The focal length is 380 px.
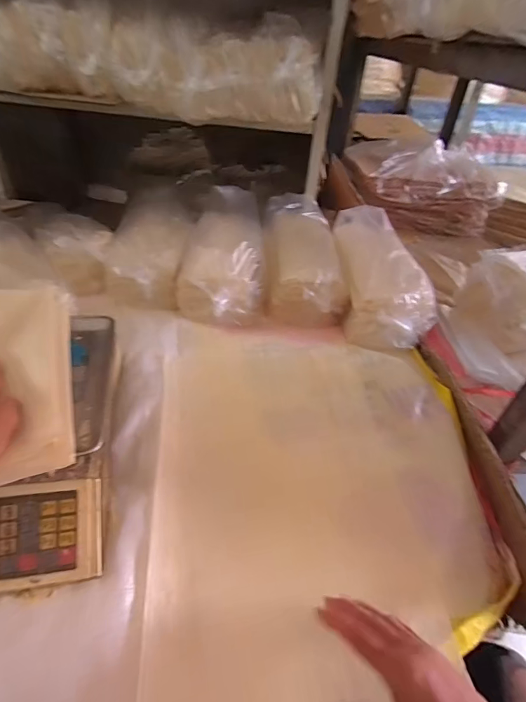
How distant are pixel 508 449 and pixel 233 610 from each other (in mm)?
411

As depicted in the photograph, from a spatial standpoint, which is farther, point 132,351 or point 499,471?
point 132,351

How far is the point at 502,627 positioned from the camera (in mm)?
483

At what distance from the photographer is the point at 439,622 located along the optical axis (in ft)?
1.317

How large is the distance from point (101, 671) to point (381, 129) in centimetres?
203.8

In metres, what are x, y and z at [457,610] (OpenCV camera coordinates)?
(0.209, 0.278, 0.411)

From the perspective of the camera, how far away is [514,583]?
1.414ft

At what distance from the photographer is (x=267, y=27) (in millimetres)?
652

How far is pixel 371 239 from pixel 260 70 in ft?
1.151

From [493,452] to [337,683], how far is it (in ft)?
1.044

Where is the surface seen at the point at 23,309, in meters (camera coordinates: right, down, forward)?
(-0.292, -0.051, 0.468)

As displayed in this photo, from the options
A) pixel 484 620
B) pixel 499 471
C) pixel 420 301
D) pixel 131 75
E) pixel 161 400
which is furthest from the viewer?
pixel 131 75

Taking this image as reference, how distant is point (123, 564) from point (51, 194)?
1171 mm

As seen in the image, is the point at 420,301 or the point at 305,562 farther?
the point at 420,301

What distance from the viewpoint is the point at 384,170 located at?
1084 millimetres

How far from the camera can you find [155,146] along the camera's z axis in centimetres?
169.5

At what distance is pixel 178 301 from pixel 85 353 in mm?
220

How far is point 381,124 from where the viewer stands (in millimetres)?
1750

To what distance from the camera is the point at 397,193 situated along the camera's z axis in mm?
1062

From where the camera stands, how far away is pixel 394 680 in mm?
294

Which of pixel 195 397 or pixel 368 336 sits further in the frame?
pixel 368 336

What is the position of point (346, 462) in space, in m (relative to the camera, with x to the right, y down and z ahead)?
(0.114, 0.152, 0.521)

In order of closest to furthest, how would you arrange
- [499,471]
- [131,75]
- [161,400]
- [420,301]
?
1. [499,471]
2. [161,400]
3. [420,301]
4. [131,75]
